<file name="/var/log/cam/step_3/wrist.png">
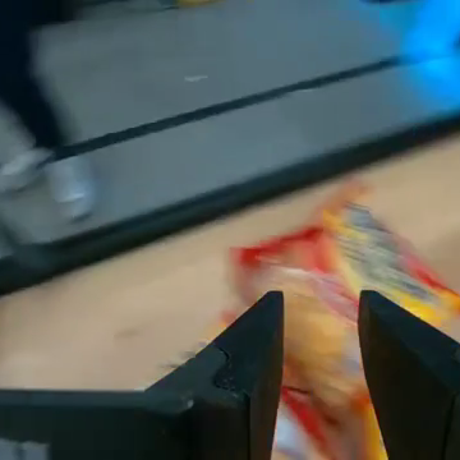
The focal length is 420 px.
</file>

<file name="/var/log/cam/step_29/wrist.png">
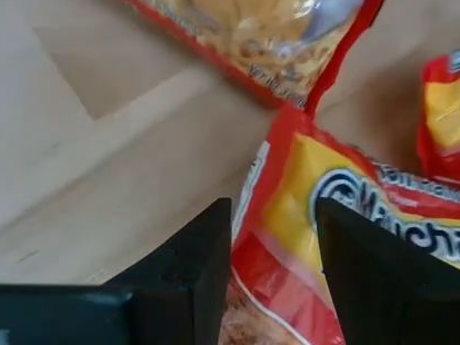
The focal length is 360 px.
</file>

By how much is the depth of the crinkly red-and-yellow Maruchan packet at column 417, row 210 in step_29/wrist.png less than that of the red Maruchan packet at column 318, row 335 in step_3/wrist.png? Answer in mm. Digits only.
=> 119
